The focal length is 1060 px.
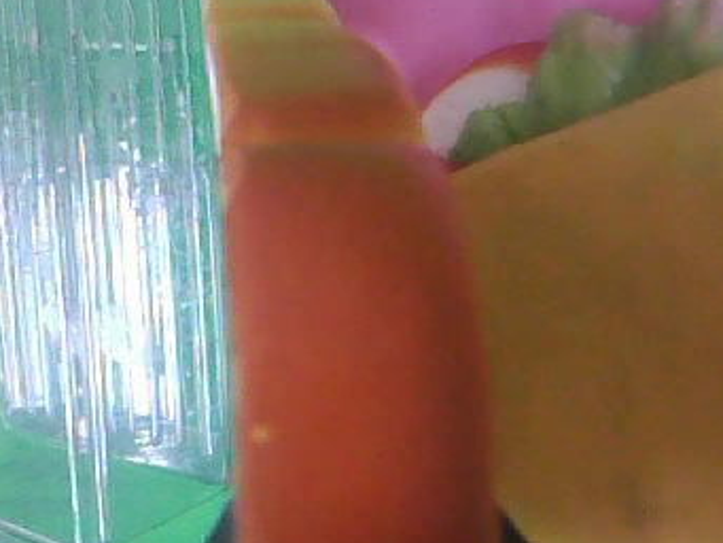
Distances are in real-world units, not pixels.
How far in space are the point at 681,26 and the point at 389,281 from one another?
0.353 feet

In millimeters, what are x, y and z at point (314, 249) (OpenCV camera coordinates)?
(-3, -2, 73)

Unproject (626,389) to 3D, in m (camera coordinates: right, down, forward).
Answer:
(0.039, 0.017, 0.157)

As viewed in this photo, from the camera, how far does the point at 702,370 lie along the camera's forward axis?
0.15m

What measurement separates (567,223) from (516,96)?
0.117 ft

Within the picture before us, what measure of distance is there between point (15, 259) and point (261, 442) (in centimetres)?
29.1

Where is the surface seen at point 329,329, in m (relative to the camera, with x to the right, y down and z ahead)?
(-0.002, 0.004, 0.071)

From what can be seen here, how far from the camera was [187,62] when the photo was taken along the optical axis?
0.27 meters

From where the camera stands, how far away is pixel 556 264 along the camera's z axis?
161mm

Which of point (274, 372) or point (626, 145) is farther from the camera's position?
point (626, 145)

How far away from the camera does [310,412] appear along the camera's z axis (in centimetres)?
7.0

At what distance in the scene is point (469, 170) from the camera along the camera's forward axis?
17.3cm

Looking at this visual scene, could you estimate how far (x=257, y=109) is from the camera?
86 millimetres

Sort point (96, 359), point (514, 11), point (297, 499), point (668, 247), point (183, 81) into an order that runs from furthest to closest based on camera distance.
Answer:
point (96, 359) > point (183, 81) > point (514, 11) > point (668, 247) > point (297, 499)

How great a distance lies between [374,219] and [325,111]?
1.6 cm

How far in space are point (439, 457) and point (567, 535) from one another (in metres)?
0.10

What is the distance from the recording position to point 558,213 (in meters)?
0.16

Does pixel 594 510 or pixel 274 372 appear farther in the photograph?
pixel 594 510

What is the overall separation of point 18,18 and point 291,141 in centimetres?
27.2

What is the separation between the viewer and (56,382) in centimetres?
33.0

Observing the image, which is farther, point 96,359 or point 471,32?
point 96,359

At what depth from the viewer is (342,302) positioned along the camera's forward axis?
7.2cm

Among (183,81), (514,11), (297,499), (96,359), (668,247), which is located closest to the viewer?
(297,499)
